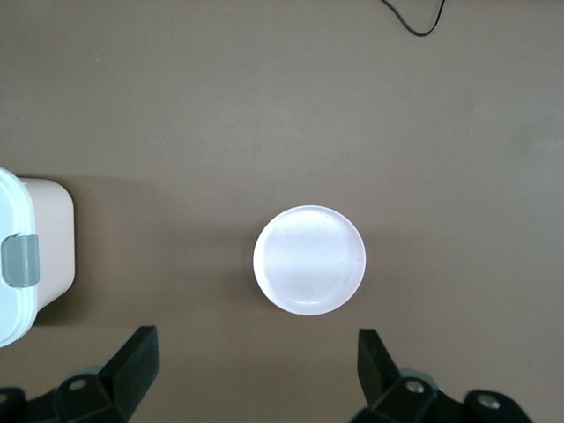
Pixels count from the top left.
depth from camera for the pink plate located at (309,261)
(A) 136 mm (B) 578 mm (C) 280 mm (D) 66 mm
(B) 578 mm
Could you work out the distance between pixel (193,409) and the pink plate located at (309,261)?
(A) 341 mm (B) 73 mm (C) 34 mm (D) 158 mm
(A) 341 mm
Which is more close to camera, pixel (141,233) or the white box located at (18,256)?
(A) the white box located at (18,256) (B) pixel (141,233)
(A) the white box located at (18,256)
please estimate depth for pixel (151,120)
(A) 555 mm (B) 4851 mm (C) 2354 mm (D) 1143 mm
(A) 555 mm
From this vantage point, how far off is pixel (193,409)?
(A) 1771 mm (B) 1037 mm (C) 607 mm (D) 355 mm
(C) 607 mm
